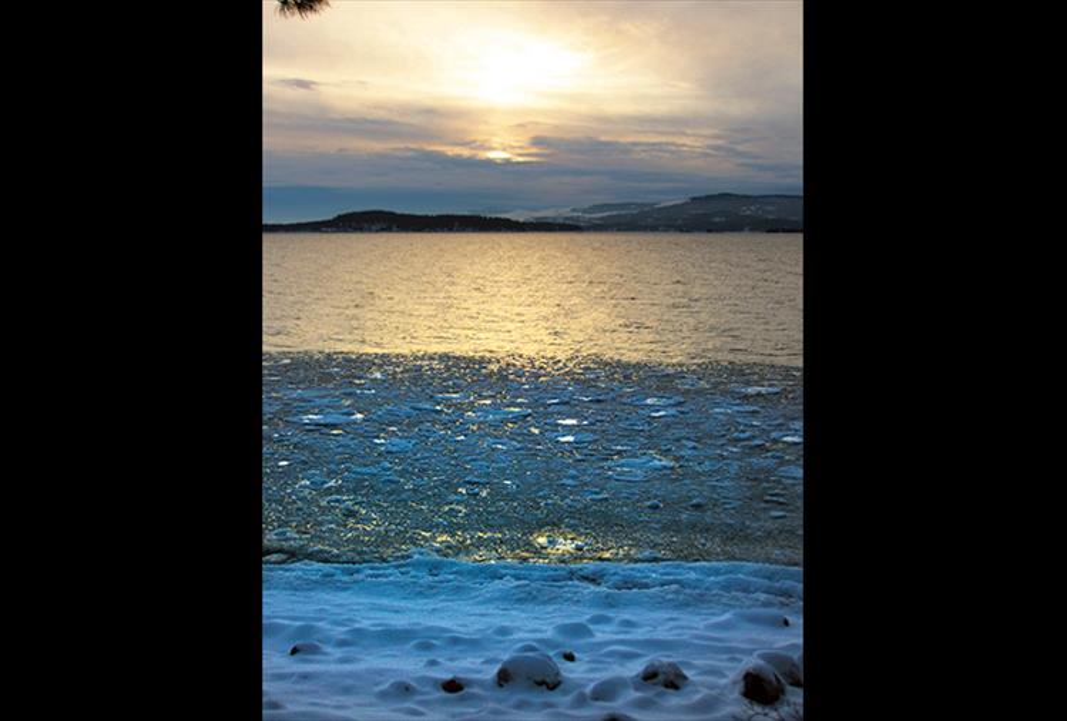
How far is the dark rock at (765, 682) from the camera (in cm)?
351.0
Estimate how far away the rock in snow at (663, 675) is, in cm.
366.5
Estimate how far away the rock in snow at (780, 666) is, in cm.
378.7
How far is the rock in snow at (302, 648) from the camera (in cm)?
406.6
